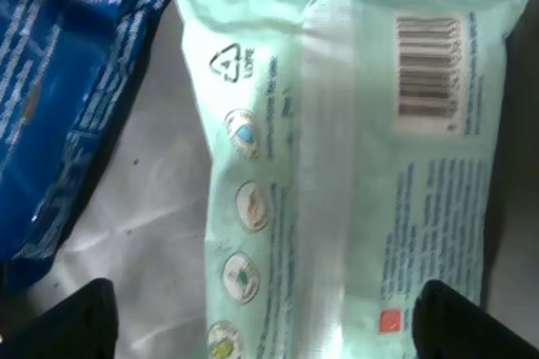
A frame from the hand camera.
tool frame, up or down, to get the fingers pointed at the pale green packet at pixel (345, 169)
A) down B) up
B) up
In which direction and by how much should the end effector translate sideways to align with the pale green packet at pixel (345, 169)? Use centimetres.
Right: 1.9 cm.
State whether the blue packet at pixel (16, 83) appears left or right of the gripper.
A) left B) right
A) left
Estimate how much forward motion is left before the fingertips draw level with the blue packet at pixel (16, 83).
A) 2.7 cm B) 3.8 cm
B) 3.8 cm
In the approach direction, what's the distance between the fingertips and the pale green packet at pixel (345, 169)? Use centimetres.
2.0 cm.
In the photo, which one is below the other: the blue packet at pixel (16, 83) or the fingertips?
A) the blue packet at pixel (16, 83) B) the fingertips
B) the fingertips
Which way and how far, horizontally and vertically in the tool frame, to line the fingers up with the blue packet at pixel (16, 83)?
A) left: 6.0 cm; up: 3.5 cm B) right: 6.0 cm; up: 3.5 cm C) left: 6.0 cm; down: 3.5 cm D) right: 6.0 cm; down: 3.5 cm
A) left: 6.0 cm; up: 3.5 cm
